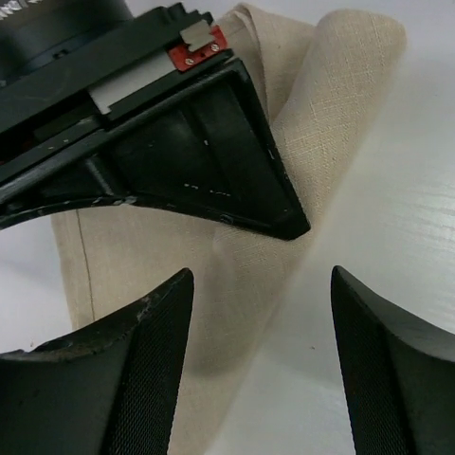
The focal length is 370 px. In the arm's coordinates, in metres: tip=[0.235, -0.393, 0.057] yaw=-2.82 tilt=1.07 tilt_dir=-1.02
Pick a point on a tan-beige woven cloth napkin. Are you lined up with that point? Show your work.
Tan-beige woven cloth napkin: at (319, 76)
Going straight down, the gripper lands at: (288, 277)
Gap right in the picture ≈ 0.022 m
Gap up in the picture ≈ 0.094 m
Picture right, in the arm's axes = (cos(yaw), sin(yaw)) = (cos(-2.82), sin(-2.82)) = (-0.949, -0.316)
Picture up, in the arm's axes = (-sin(yaw), cos(yaw)) = (0.316, -0.949)
Move = gap right × picture right + gap up × picture up = 0.022 × (-0.949, -0.316) + 0.094 × (0.316, -0.949) = (0.009, -0.096) m
Target = tip + move = (0.235, -0.393) + (0.009, -0.096) = (0.244, -0.489) m
Distance to move = √(0.009² + (-0.096)²) = 0.096 m
Lined up (within 0.02 m)? 0.096 ≥ 0.02, so no
